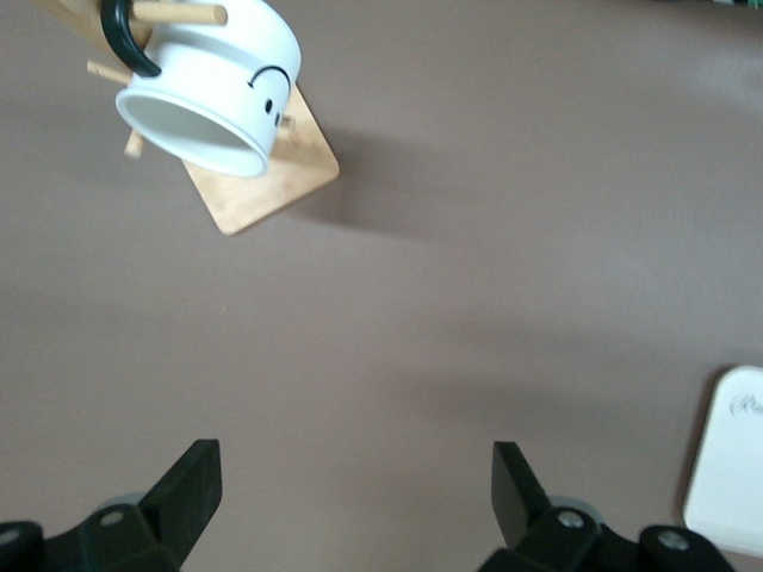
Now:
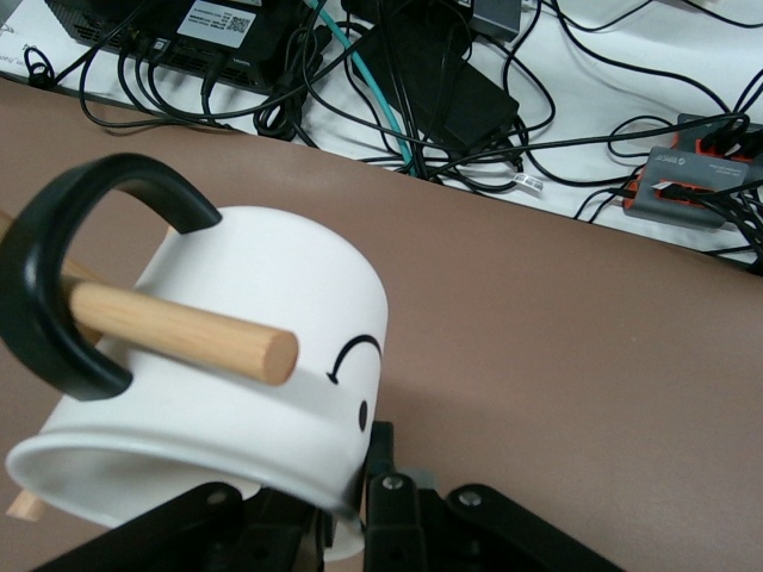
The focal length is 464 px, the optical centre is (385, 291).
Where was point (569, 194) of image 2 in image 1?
out of view
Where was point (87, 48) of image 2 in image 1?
out of view
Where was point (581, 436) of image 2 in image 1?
[486, 143]
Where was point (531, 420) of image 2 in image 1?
[449, 134]
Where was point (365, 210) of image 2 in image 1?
out of view
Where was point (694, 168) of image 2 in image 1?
out of view
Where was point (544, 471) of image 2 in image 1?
[458, 169]
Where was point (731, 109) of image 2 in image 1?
out of view
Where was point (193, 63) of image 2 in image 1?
out of view
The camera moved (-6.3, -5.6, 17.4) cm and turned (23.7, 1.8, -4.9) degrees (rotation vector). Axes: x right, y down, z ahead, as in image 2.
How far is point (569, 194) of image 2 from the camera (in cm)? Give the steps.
In image 1: out of view, so can't triangulate
Depth by eye ~ 48.9 cm
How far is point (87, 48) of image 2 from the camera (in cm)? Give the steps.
In image 1: out of view, so can't triangulate
Depth by eye ~ 54.4 cm
